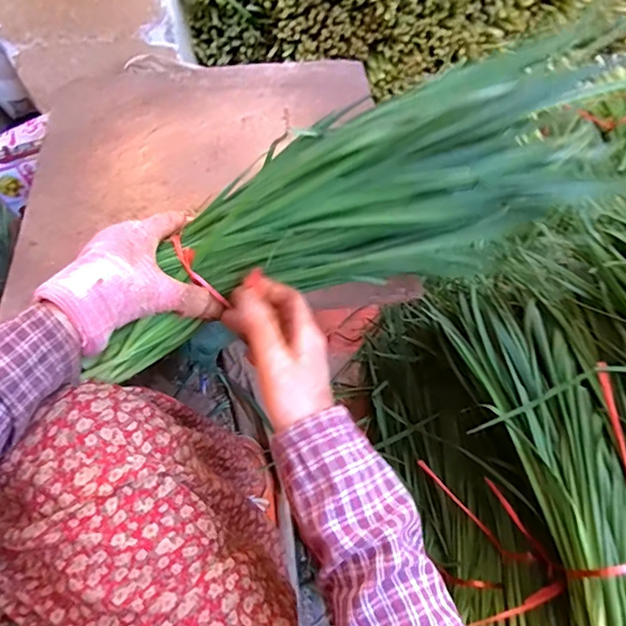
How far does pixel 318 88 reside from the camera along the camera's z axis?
0.730 m

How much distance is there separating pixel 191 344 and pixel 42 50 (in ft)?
1.724

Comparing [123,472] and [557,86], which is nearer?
[123,472]

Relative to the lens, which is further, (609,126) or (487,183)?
(609,126)

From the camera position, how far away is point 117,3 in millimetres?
746

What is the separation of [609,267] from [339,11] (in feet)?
2.210

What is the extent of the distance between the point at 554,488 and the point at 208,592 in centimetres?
35.9

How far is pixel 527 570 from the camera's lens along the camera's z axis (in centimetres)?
59.0

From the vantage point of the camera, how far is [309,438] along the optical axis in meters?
0.325

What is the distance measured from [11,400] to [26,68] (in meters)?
0.690

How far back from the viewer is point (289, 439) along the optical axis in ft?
1.072

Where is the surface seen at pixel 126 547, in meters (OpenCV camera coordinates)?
(-0.130, 0.163, 0.352)

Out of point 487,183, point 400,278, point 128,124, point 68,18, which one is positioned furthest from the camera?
point 68,18

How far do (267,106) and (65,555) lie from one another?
0.584 metres

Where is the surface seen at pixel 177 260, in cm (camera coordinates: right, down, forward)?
(-10.9, -4.2, 41.0)

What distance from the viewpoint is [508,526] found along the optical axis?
614 mm

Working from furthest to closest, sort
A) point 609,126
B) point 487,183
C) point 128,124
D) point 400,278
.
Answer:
point 609,126
point 128,124
point 400,278
point 487,183

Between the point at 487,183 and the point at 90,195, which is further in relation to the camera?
the point at 90,195

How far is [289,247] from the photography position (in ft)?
1.317

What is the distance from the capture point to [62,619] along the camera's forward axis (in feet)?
1.199

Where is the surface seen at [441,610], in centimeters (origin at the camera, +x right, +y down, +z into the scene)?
(7.8, 18.0, 30.3)

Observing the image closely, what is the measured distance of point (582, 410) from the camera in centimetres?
53.0

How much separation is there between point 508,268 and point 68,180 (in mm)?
571
